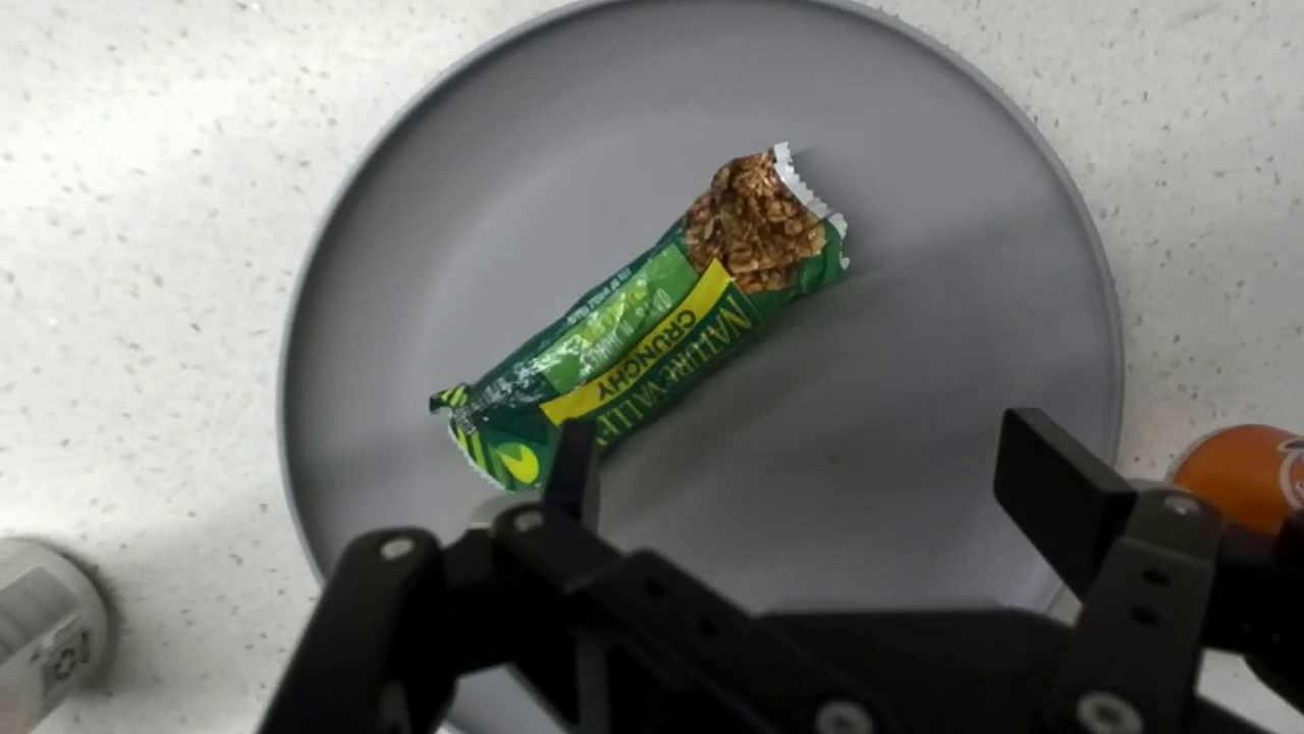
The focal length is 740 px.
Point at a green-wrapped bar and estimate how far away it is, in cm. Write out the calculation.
Position in the image: (641, 336)
Edge pixels: (467, 458), (817, 194)
Span in the image = sqrt((817 - 467)^2 + (458 - 194)^2) = 438 px
Real span ≈ 13.0 cm
Distance from the camera = focal length * real span / span in the image = 740 * 13.0 / 438 = 22.0 cm
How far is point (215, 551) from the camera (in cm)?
24.4
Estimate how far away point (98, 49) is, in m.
0.211
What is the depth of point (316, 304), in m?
0.217
